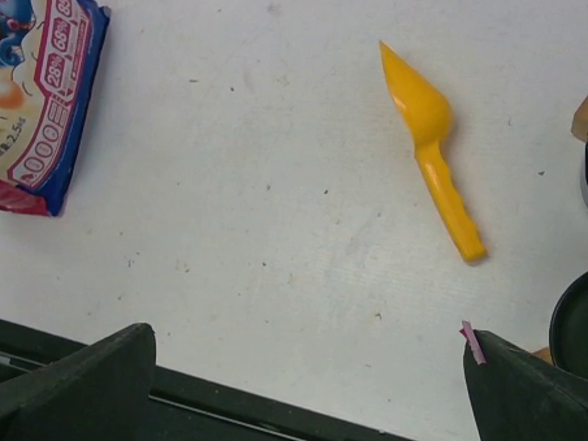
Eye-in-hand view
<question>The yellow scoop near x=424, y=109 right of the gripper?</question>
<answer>yes</answer>
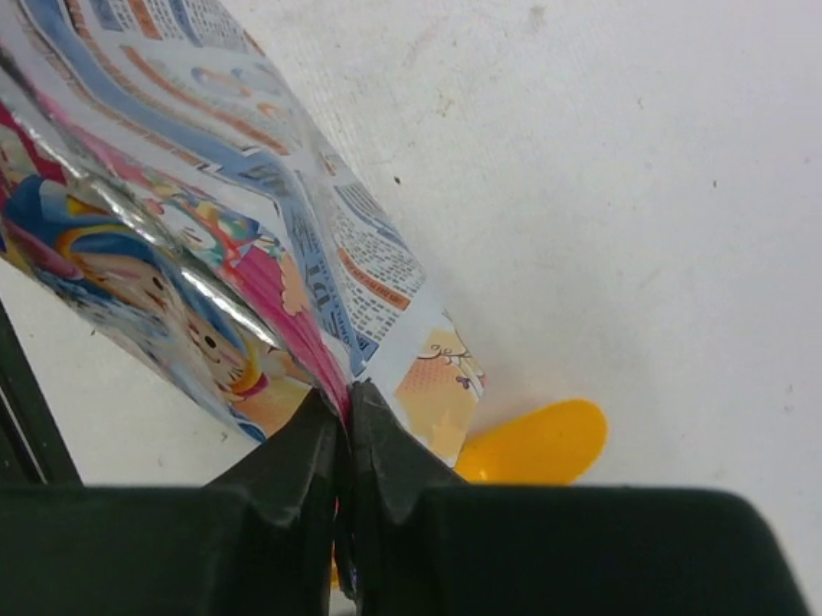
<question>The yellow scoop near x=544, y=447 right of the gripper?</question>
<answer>yes</answer>
